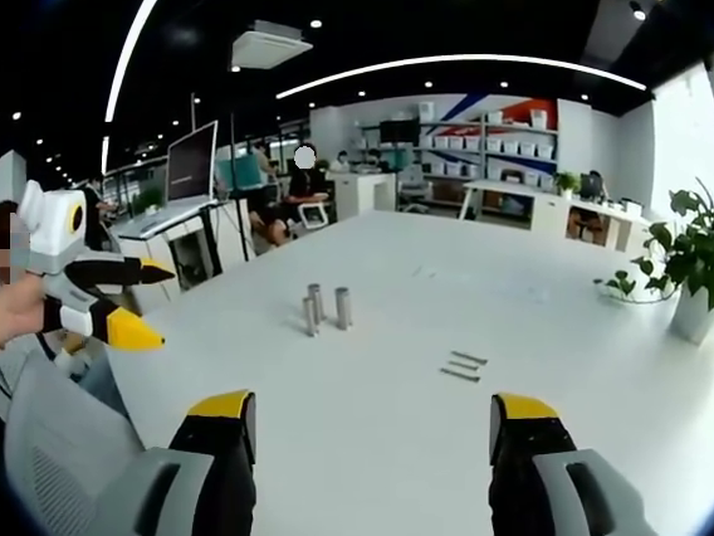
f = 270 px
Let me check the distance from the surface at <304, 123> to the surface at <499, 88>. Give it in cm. 472.6
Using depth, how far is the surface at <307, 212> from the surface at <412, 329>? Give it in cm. 233.8
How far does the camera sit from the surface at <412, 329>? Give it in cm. 39.7
